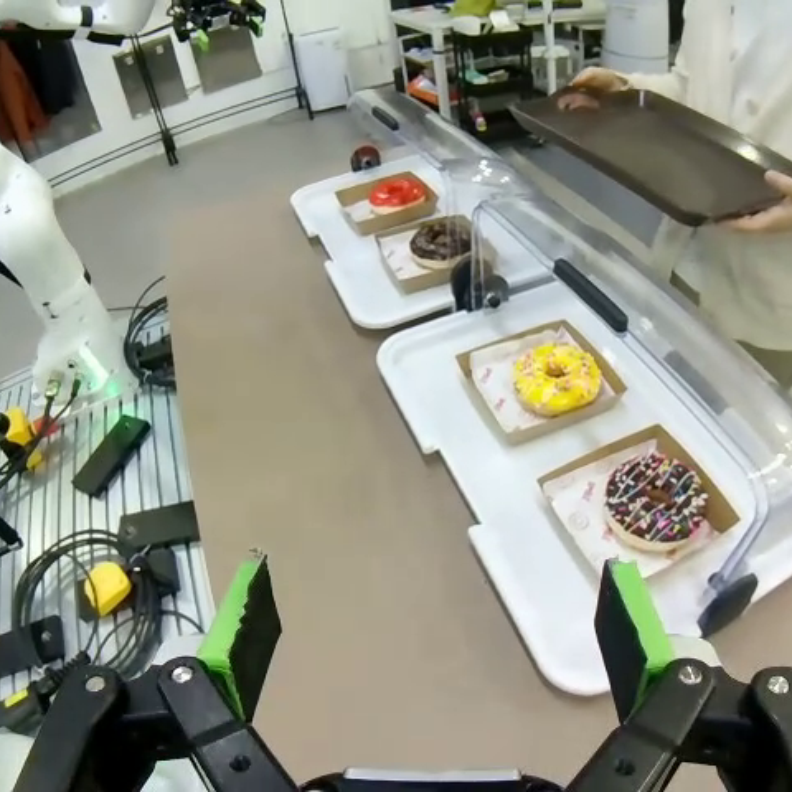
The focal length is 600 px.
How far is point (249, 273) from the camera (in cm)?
90.4
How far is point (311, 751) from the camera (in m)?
0.43
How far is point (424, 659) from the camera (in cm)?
47.3
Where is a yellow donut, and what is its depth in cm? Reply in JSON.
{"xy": [556, 375], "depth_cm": 64.6}
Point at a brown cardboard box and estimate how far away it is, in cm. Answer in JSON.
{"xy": [551, 424], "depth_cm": 60.1}
